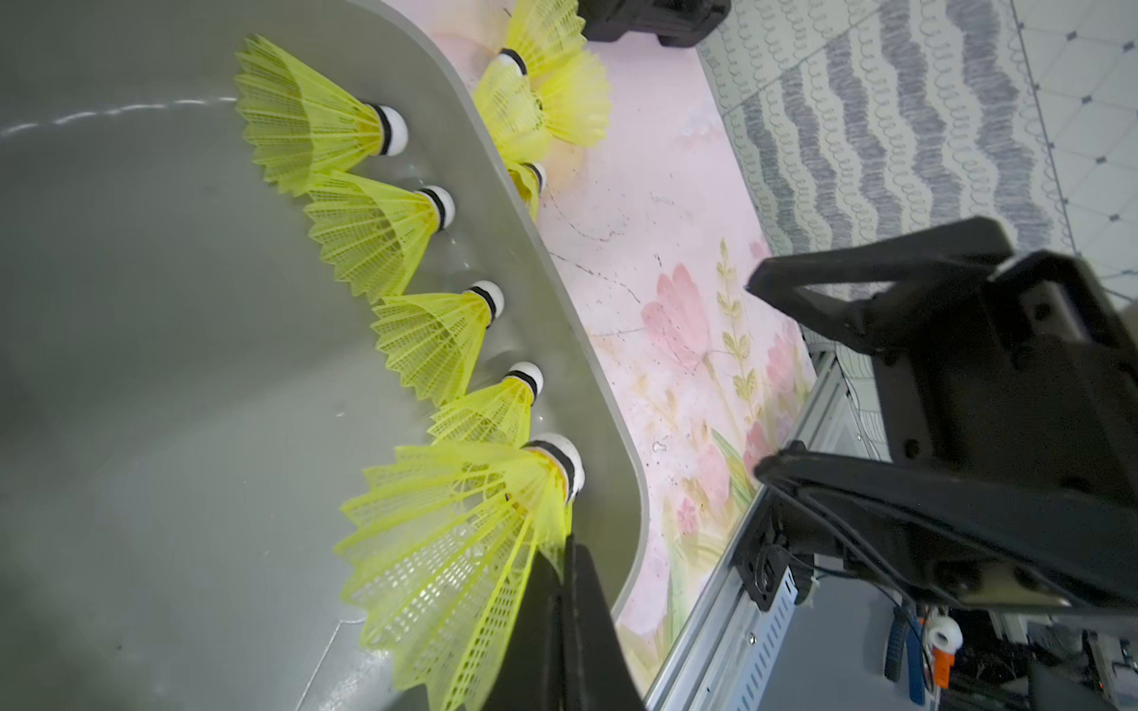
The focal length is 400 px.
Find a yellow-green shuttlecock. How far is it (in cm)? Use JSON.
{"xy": [314, 129], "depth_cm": 18.4}
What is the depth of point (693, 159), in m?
0.481
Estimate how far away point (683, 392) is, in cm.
40.3
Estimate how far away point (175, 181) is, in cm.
18.9
